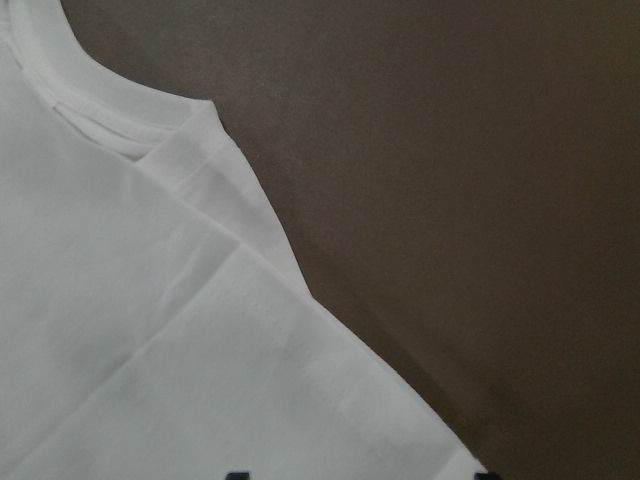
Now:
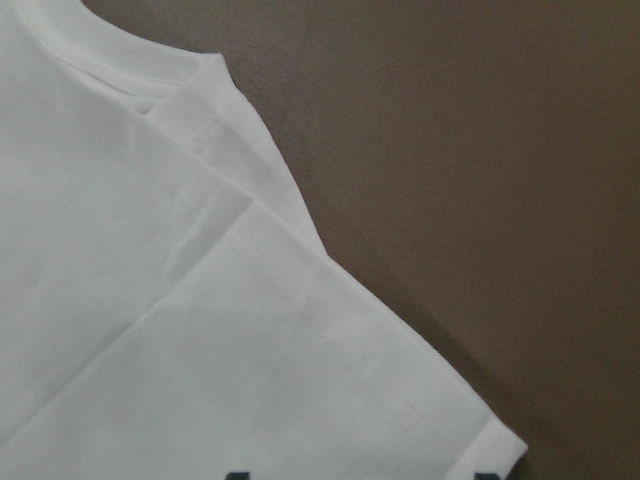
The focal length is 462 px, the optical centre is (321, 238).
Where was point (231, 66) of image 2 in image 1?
[221, 111]
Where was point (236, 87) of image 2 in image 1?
[226, 133]
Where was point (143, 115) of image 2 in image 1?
[138, 161]
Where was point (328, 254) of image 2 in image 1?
[310, 293]
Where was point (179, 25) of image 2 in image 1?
[173, 72]
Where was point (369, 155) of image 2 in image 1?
[349, 198]
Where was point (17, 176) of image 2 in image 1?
[23, 218]
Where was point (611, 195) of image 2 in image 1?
[575, 237]
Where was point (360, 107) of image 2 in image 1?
[341, 151]
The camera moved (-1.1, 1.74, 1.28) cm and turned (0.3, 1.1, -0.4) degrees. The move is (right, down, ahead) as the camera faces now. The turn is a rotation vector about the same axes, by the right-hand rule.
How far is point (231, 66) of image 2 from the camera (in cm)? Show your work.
Match in image 1: (221, 111)
Lens distortion: small
With the camera's turn undone = (221, 111) rotated by (-0.3, -1.1, 0.4) degrees = (213, 112)
Parallax in y = 112 - 66 = 46 px
Pixels from centre = 112 - 238 = -126 px
Depth = (focal length × move down - pixels from centre × move ahead) / parallax = (462 × 1.74 - (-126) × 1.28) / 46 = (803.88 - (-161.28)) / 46 = 965.16 / 46 = 21.0 cm
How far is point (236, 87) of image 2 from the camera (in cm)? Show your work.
Match in image 1: (226, 133)
Lens distortion: small
With the camera's turn undone = (226, 133) rotated by (-0.3, -1.1, 0.4) degrees = (218, 134)
Parallax in y = 134 - 87 = 47 px
Pixels from centre = 134 - 238 = -104 px
Depth = (focal length × move down - pixels from centre × move ahead) / parallax = (462 × 1.74 - (-104) × 1.28) / 47 = (803.88 - (-133.12)) / 47 = 937 / 47 = 19.9 cm
